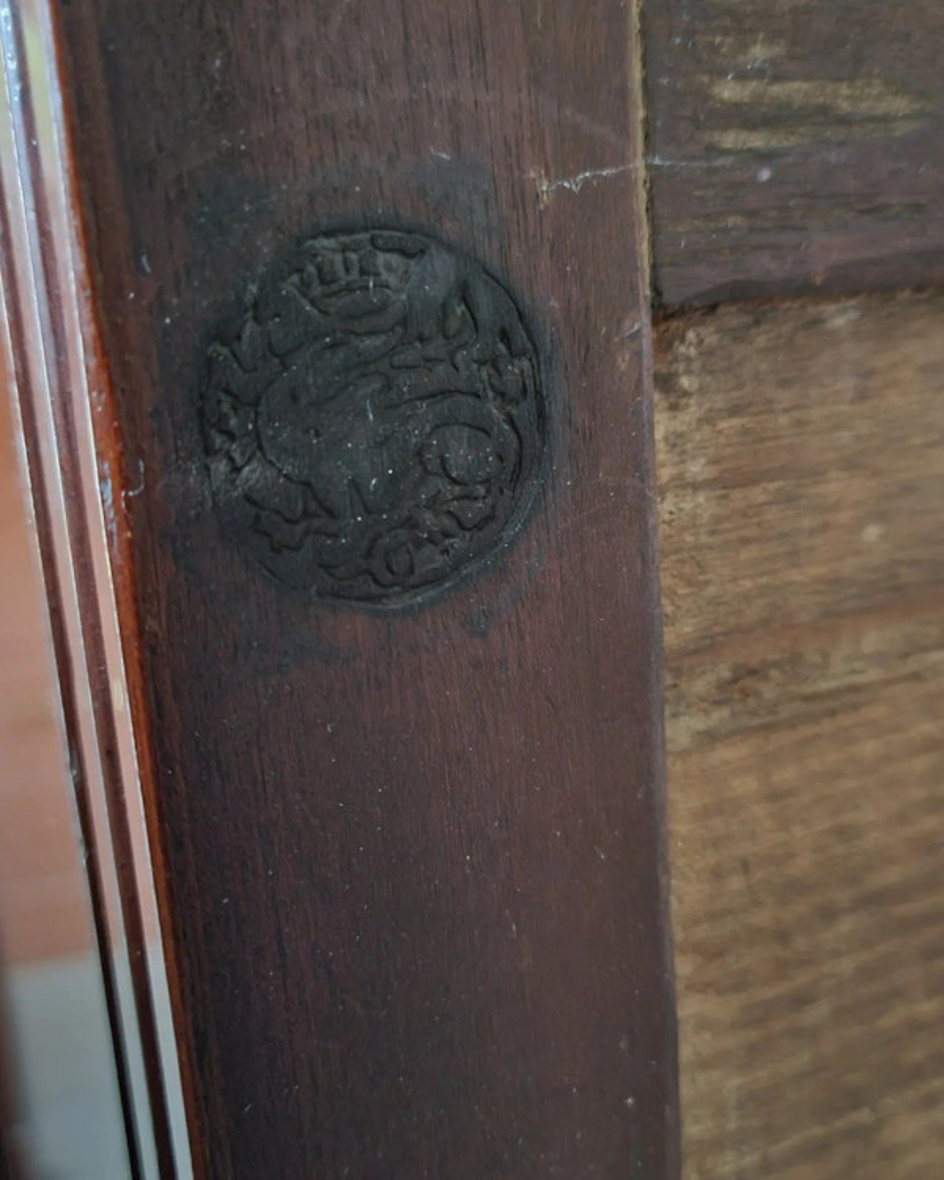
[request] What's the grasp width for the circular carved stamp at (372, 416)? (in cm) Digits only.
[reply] 3.0
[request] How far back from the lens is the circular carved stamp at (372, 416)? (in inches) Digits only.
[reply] 4.8
